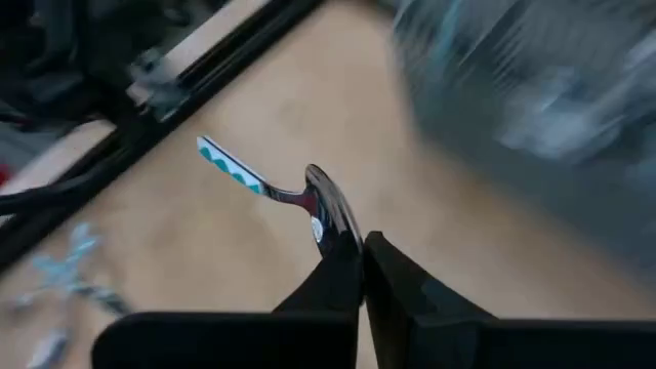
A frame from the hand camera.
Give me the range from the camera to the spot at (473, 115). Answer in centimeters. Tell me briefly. In this image, the depth of the spot at (473, 115) is roughly 24.8 cm.
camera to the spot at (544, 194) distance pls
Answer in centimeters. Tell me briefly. From where the picture was taken, the spot at (544, 194) is about 25.6 cm away.
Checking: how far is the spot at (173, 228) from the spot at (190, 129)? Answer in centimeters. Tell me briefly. The 3D distance between the spot at (173, 228) and the spot at (190, 129) comes to 15.3 cm.
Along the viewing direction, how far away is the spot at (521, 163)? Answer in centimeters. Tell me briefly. The distance between the lens and the spot at (521, 163) is 24.9 cm.
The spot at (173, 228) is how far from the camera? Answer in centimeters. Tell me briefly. The camera sees the spot at (173, 228) at a depth of 41.2 cm.
